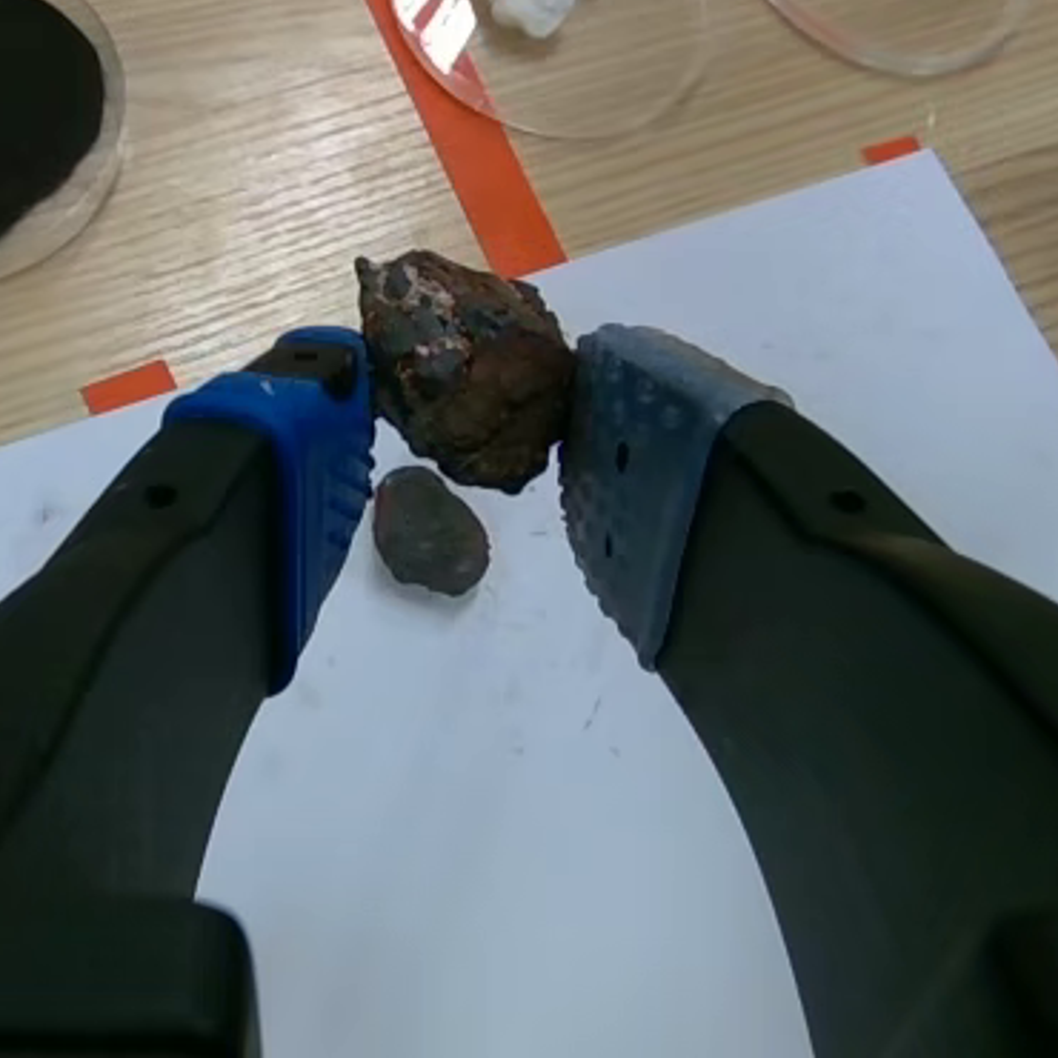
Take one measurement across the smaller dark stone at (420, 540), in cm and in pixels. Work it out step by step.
Physical span ≈ 2.2 cm
Endpoints: (389, 572), (462, 499)
Span in the image = sqrt((462 - 389)^2 + (572 - 499)^2) = 103 px
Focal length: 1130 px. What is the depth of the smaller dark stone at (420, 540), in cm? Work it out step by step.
Depth = focal length * physical span / span in the image = 1130 * 2.2 / 103 = 24.1 cm
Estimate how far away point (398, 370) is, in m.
0.147
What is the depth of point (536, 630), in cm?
24.7
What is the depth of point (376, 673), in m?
0.237
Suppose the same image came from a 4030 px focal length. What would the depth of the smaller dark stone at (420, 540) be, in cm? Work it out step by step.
Depth = focal length * physical span / span in the image = 4030 * 2.2 / 103 = 86.1 cm
